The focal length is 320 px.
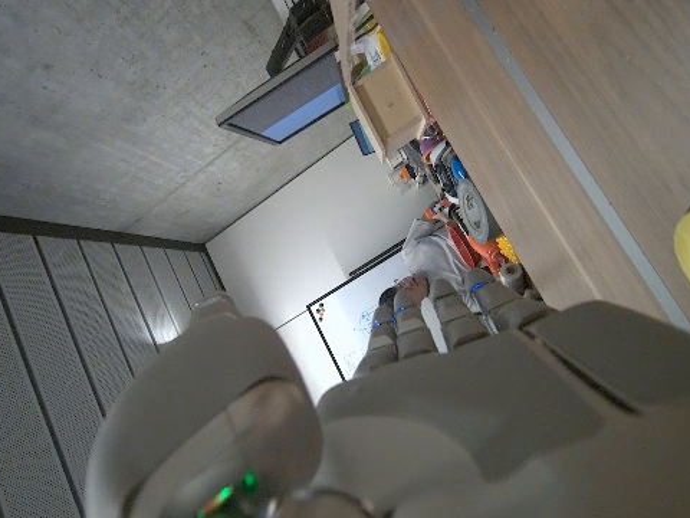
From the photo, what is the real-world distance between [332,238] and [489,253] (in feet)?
5.257

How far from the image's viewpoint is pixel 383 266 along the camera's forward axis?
2.075 meters

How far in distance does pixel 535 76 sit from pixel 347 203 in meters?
2.095

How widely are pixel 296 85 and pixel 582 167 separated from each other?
0.808 m

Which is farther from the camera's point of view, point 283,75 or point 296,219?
point 296,219

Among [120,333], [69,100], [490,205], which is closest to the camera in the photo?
[490,205]

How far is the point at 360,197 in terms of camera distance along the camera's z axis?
233.4 centimetres

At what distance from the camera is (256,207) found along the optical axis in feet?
8.351

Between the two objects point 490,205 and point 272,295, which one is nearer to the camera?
point 490,205

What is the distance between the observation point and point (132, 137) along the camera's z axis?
4.421 feet

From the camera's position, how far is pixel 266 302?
249.0 cm

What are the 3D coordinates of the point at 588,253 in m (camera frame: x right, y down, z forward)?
(0.244, -0.004, 0.335)

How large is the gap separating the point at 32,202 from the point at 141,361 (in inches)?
32.76

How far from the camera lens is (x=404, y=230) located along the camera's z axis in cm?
223.9

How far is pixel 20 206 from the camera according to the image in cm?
132.1

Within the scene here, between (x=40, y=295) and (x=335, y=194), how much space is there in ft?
5.729

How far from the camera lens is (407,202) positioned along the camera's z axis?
224.3cm

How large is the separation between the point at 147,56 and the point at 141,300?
1.229 meters

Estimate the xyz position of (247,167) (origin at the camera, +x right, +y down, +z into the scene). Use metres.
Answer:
(-0.633, -0.540, 2.055)

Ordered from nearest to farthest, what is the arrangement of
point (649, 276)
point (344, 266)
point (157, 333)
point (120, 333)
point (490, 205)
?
1. point (649, 276)
2. point (490, 205)
3. point (120, 333)
4. point (157, 333)
5. point (344, 266)

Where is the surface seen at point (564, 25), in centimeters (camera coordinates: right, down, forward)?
(14.5, -14.2, 22.7)

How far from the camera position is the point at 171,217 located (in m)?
2.066

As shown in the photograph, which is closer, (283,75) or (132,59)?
(283,75)
